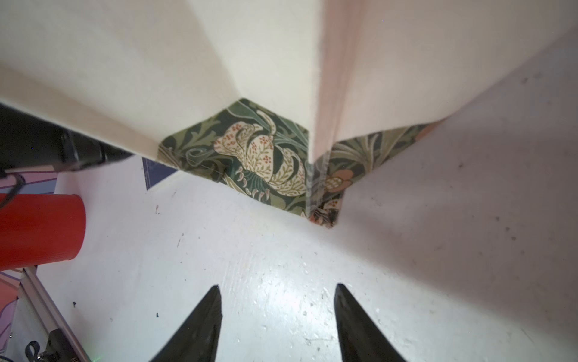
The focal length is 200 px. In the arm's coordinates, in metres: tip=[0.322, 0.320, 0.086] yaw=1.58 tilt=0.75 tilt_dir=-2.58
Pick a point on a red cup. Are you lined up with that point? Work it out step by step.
Red cup: pixel (43, 221)
Going straight down, the gripper lands at: (321, 264)
Gap right in the image ≈ -0.392 m
Gap up in the image ≈ 0.024 m
Image right, in the arm's axes = (cos(yaw), sin(yaw)) = (cos(1.58), sin(1.58)) = (-0.009, 1.000)
Image up, in the arm's axes = (-sin(yaw), cos(yaw)) = (-1.000, -0.009)
Move = gap right · image right + gap up · image up = -0.392 · (-0.009, 1.000) + 0.024 · (-1.000, -0.009) = (-0.020, -0.392) m
Target = tip + move = (0.322, 0.320) + (-0.020, -0.392) = (0.302, -0.072) m
Length of the move = √((-0.020)² + (-0.392)²) = 0.393 m
Lined up (within 0.02 m)? 0.393 ≥ 0.02, so no
